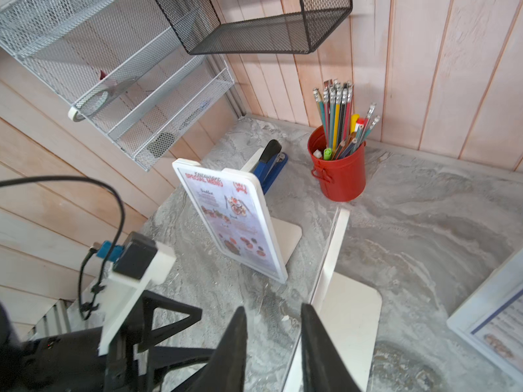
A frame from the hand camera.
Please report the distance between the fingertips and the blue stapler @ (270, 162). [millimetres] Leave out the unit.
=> 441
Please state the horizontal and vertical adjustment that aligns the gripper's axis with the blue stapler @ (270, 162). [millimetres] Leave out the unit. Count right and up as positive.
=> (-18, -83)
